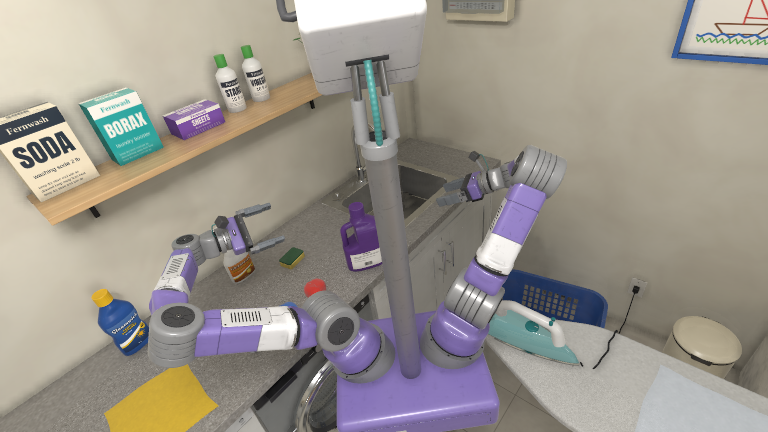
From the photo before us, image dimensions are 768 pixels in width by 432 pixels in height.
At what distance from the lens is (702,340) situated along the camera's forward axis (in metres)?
1.766

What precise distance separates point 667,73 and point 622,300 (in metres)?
1.258

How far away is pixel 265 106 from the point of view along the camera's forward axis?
1519 mm

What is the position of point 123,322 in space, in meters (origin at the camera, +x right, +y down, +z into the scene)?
(-0.882, 0.361, 1.361)

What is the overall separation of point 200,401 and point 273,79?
1.221 meters

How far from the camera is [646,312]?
219.4 centimetres

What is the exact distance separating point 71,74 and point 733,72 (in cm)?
217.5

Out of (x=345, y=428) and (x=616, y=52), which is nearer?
(x=345, y=428)

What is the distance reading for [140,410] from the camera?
4.093 ft

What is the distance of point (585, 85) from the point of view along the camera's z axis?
1782 mm

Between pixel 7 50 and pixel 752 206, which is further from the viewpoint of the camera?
pixel 752 206

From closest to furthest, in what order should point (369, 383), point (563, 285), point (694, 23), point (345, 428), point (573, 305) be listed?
point (345, 428) < point (369, 383) < point (694, 23) < point (563, 285) < point (573, 305)

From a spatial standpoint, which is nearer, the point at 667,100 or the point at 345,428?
the point at 345,428

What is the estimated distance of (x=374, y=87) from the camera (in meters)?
0.551

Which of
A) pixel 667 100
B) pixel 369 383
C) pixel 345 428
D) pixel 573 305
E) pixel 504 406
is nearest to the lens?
pixel 345 428

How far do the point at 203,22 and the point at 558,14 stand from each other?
1411 millimetres

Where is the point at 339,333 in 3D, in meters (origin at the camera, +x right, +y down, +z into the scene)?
(-0.100, 0.265, 0.907)

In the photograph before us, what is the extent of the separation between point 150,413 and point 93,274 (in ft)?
1.665

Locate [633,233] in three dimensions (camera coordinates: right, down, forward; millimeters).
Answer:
(1243, 87, 2002)

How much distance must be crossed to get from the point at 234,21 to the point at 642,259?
7.089 feet

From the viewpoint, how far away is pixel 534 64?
1.876 meters

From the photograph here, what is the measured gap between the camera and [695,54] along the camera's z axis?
4.814 feet

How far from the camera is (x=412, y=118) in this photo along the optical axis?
8.196ft
